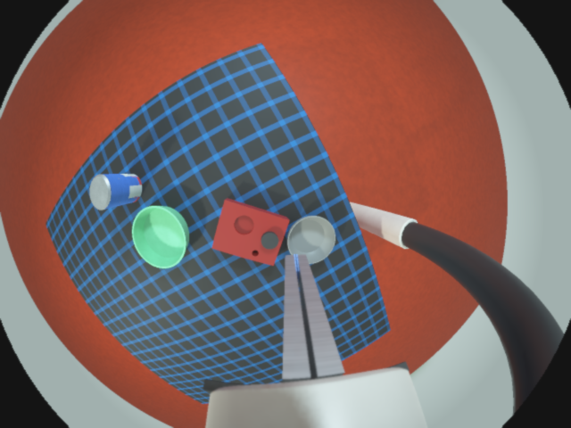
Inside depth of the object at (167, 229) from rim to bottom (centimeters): 3.9
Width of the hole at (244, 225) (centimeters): 3.9
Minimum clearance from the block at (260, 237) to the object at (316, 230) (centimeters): 0.8
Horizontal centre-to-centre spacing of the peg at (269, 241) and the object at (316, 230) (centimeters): 9.0
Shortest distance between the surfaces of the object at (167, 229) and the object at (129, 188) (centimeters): 3.5
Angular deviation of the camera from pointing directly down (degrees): 14
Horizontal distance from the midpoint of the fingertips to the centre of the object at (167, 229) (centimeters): 24.7
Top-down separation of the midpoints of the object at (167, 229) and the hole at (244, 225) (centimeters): 19.3
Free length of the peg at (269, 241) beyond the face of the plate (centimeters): 1.1
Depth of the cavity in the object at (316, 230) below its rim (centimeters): 3.0
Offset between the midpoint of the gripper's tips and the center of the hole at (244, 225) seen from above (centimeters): 5.8
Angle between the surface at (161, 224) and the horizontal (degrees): 0
